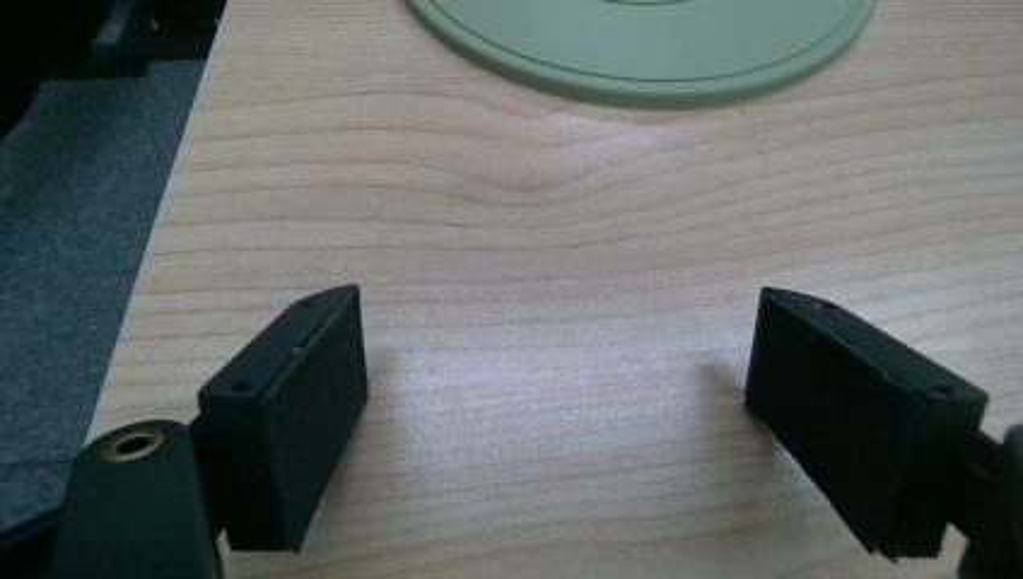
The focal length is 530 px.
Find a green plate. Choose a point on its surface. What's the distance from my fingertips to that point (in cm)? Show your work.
Where the fingertips would meet: at (556, 324), depth ~ 11.4 cm
Green plate: at (640, 54), depth ~ 14.4 cm
Forward = object depth - fingertip depth = 14.4 - 11.4 = 3.0 cm
Right of the fingertips ~ 2.6 cm
Down from the fingertips ~ -7.2 cm
Total distance = sqrt(forward**2 + right**2 + down**2) = sqrt(3.0**2 + 2.6**2 + (-7.2)**2) = 8.2 cm
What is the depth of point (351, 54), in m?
0.150
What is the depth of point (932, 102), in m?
0.142
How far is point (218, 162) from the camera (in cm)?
13.0
